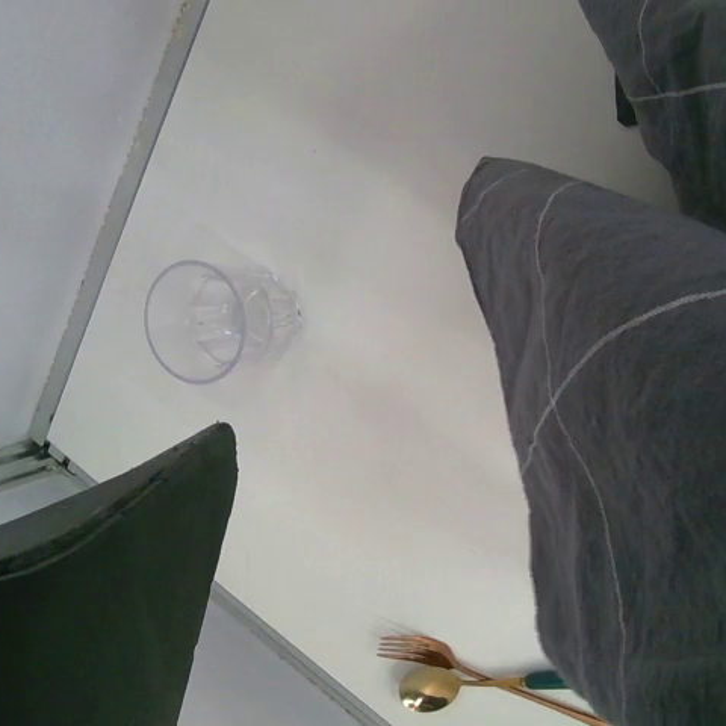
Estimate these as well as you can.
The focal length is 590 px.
Input: On which side of the gold spoon @ (428, 688) does the gripper appear in the picture, right or left?
Output: left
Input: Does the copper fork @ (418, 649) fall inside a 80 centimeters radius around the gripper's fingertips?
Output: yes
